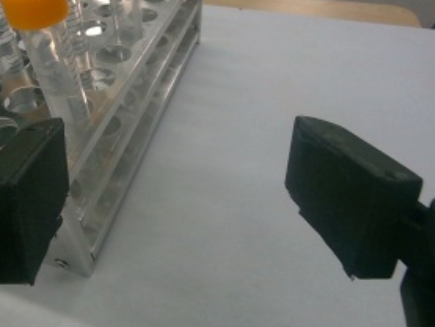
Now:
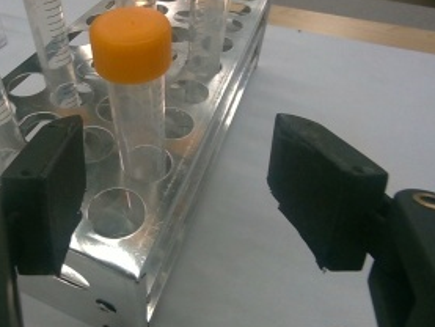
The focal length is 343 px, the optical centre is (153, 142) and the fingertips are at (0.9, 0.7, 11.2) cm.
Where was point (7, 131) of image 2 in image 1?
out of view
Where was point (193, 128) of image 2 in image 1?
[115, 81]
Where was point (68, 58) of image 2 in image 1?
[10, 36]
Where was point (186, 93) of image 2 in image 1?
[111, 55]
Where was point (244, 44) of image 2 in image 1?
[168, 14]
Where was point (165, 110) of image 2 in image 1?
[90, 68]
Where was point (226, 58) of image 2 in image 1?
[150, 26]
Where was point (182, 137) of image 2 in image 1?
[104, 88]
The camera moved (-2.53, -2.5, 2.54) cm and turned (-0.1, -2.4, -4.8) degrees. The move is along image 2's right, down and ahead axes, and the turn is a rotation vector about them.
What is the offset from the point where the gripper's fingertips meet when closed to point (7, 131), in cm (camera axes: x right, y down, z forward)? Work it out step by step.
Match in image 1: out of view, so can't triangulate
Depth ≈ 13.7 cm
Right of the camera = (x - centre x) · depth / focal length = (7 - 153) · 13.7 / 343 = -5.8 cm
Down from the camera = (y - centre y) · depth / focal length = (131 - 142) · 13.7 / 343 = -0.4 cm
Offset = (right, down, depth) - fingertips = (-5.8, -0.4, 13.7) - (0.9, 0.7, 11.2) = (-6.7, -1.1, 2.5) cm
Would the fingertips close on that exact spot? no
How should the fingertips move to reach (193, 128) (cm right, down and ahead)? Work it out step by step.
Match in image 1: (115, 81)
Lens distortion: small
With the camera's turn undone = (115, 81) rotated by (0.1, 2.4, 4.8) degrees = (135, 78)
Disparity in x = 135 - 193 = -58 px
Pixels from centre = 135 - 153 = -18 px
Depth = (focal length · move right - pixels from centre · move ahead) / disparity = (343 · (-2.53) - (-18) · 2.54) / (-58) = (-867.79 - (-45.72)) / (-58) = -822.07 / (-58) = 14.2 cm
Right of the camera = (x - centre x) · depth / focal length = (193 - 153) · 14.2 / 343 = 1.7 cm
Down from the camera = (y - centre y) · depth / focal length = (128 - 142) · 14.2 / 343 = -0.6 cm
Offset = (right, down, depth) - fingertips = (1.7, -0.6, 14.2) - (0.9, 0.7, 11.2) = (0.8, -1.3, 3.0) cm
Would the fingertips close on that exact spot? no
